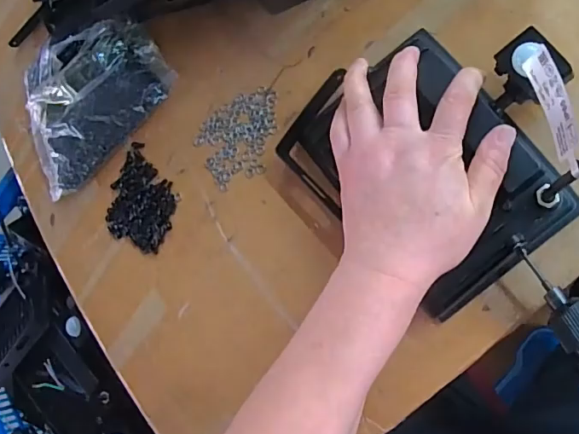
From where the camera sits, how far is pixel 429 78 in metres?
0.35

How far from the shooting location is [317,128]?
0.40m

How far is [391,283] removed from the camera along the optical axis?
30.1cm

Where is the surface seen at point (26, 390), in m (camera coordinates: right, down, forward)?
(-0.383, 0.209, 0.646)

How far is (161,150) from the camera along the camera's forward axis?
488mm

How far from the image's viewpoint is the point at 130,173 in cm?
50.0

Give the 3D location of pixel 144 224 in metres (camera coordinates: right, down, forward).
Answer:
(-0.137, 0.002, 0.483)

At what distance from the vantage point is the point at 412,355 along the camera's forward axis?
357mm

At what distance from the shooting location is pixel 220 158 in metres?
0.45

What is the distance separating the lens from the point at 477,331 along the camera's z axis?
34.2 centimetres

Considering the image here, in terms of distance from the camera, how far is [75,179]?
516 mm

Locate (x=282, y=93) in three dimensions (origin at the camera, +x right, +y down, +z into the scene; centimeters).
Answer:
(-1.0, -10.3, 43.5)
